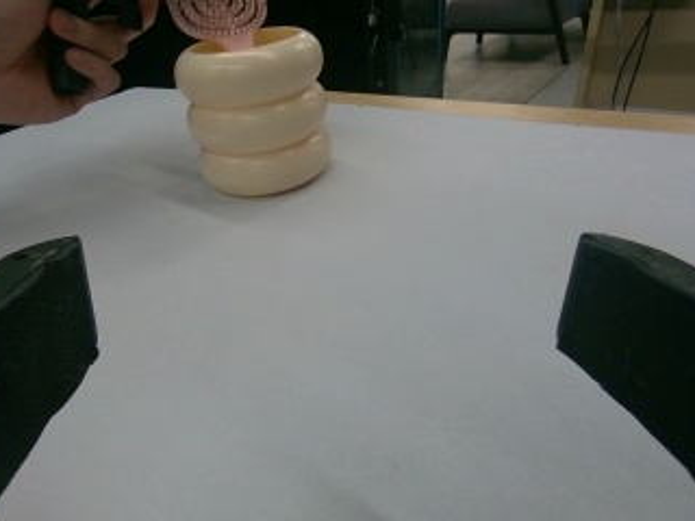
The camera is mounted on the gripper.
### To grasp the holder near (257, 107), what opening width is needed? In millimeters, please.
about 98 millimeters

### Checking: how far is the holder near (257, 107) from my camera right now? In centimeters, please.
about 30.6 centimeters

